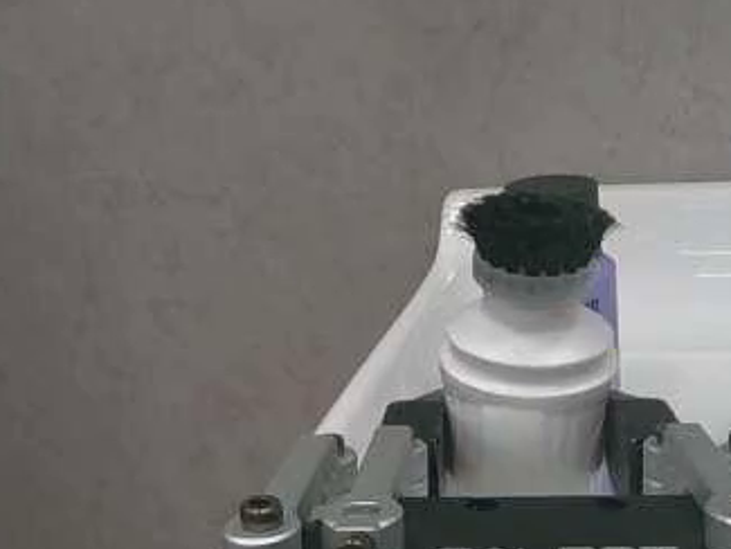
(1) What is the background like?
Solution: There is a white basin in front of a plain grey-brown surface.
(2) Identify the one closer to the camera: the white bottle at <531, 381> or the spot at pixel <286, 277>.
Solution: the white bottle at <531, 381>
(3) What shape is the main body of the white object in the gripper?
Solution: Cylindrical
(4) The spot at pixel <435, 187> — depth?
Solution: 534 millimetres
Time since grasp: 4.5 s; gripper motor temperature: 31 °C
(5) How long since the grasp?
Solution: 4.5 seconds
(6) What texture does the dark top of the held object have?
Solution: It is rough and bristly, like a brush.
